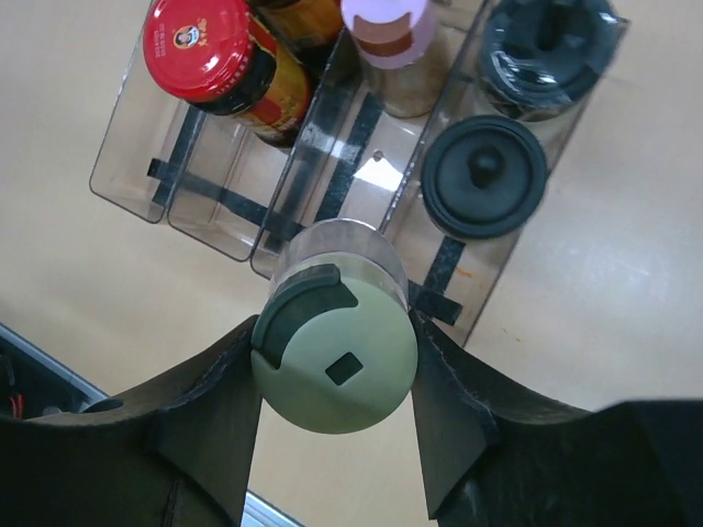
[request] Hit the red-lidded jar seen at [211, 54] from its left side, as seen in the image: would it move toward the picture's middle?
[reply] yes
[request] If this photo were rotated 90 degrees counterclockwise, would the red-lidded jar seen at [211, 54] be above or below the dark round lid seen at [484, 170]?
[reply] below
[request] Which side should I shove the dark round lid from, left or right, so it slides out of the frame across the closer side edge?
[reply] left
